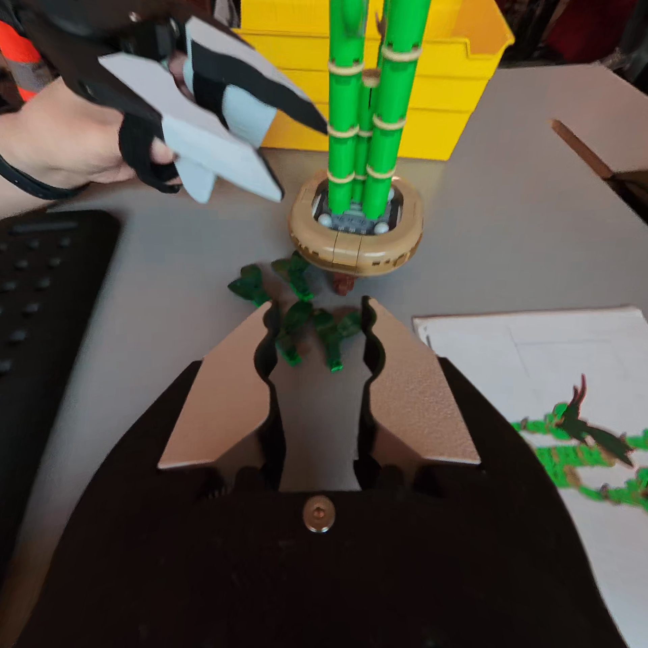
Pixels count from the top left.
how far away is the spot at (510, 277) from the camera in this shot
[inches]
9.1 inches
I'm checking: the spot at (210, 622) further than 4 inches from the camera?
no
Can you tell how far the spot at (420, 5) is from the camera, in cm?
10.2 centimeters
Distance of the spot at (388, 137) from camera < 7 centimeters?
no
